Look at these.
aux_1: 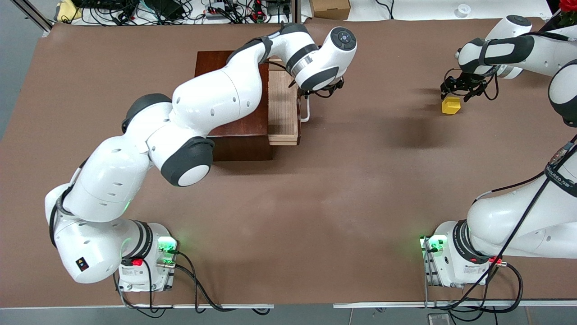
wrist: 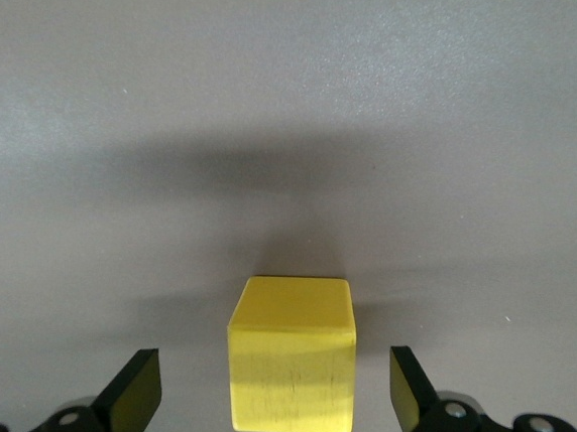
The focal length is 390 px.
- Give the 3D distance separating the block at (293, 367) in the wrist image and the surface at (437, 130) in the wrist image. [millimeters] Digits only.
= 117
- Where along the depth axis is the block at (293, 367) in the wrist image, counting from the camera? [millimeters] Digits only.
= 151
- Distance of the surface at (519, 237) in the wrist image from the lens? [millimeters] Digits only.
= 177
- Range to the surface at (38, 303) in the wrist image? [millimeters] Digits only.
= 210
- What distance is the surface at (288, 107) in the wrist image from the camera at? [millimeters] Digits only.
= 172
